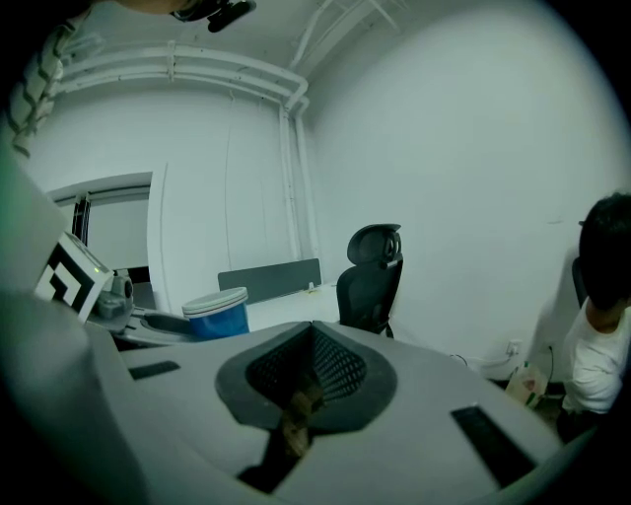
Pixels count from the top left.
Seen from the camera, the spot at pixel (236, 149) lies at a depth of one hundred eight centimetres.
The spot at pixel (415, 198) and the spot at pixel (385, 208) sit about twenty-three centimetres from each other.
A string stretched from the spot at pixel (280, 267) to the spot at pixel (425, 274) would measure one hundred centimetres.
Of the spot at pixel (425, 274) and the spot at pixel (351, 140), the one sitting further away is the spot at pixel (351, 140).
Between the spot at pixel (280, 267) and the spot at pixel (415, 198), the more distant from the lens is the spot at pixel (280, 267).
